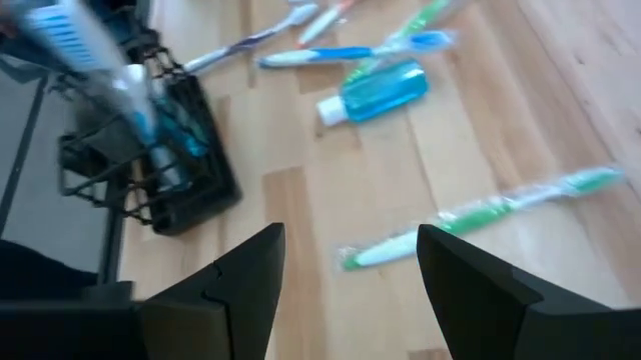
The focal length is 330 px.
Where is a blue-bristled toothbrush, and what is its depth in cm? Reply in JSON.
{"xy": [431, 41], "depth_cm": 26.2}
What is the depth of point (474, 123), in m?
0.257
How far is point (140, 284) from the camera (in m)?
0.273
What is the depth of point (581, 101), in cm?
24.2
